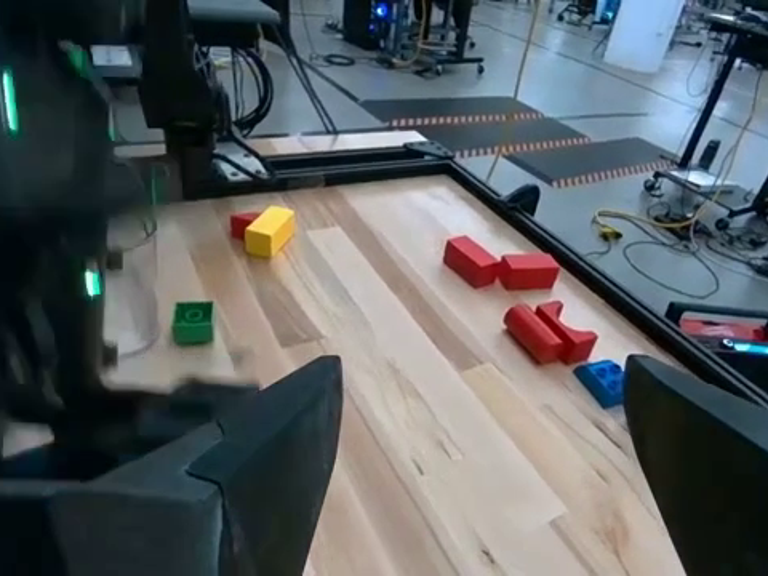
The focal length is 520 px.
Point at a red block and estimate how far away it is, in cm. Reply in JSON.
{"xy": [469, 261], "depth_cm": 57.6}
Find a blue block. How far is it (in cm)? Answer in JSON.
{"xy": [602, 375], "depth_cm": 46.4}
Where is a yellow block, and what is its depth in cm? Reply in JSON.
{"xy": [271, 231], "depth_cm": 56.1}
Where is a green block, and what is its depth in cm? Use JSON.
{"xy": [192, 314], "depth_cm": 44.5}
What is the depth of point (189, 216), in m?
0.614
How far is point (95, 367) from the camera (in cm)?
19.1
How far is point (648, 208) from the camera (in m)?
3.176
